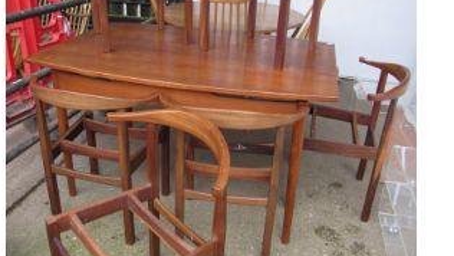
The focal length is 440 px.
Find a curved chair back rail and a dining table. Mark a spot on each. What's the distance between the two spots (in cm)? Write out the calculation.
Curved chair back rail: pixel (236, 110), depth ≈ 160.3 cm
Dining table: pixel (198, 72), depth ≈ 175.4 cm
Difference in the image plane ≈ 20.3 cm
Depth difference = 175.4 − 160.3 = 15.1 cm
Straight-line distance = √(difference in the image plane² + depth difference²) = √(20.3² + 15.1²) = 25.3 cm
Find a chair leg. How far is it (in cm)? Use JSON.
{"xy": [272, 196], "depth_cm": 173.6}
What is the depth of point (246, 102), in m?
1.652
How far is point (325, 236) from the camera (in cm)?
201.9
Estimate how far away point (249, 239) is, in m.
1.972
